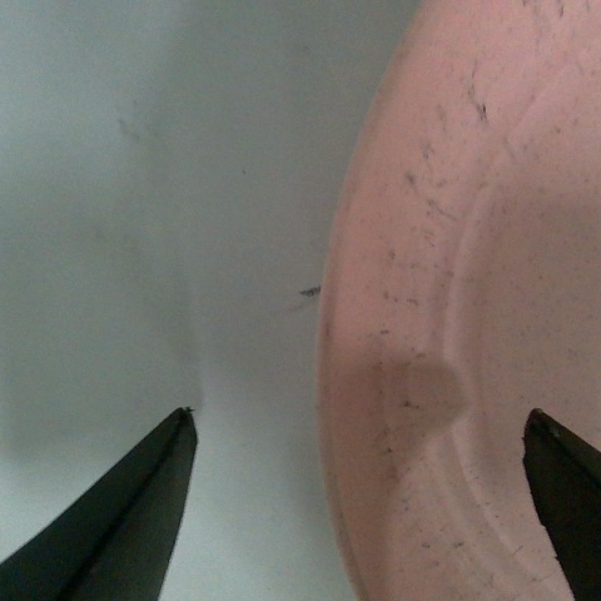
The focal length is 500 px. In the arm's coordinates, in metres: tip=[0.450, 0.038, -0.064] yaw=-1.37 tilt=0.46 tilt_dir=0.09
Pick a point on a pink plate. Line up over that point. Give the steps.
Pink plate: at (517, 268)
Spot straight below the gripper: (347, 412)
Offset right in the picture ≈ 0.037 m
Offset up in the picture ≈ 0.029 m
Picture right, in the arm's axes = (cos(yaw), sin(yaw)) = (cos(-1.37), sin(-1.37)) = (0.199, -0.980)
Picture up, in the arm's axes = (-sin(yaw), cos(yaw)) = (0.980, 0.199)
Move = offset right × picture right + offset up × picture up = 0.037 × (0.199, -0.980) + 0.029 × (0.980, 0.199) = (0.036, -0.030) m
Target = tip + move = (0.450, 0.038) + (0.036, -0.030) = (0.486, 0.008) m
Length of the move = √(0.036² + (-0.030)²) = 0.047 m
Lined up to begin with (within 0.02 m)? 0.047 ≥ 0.02, so no
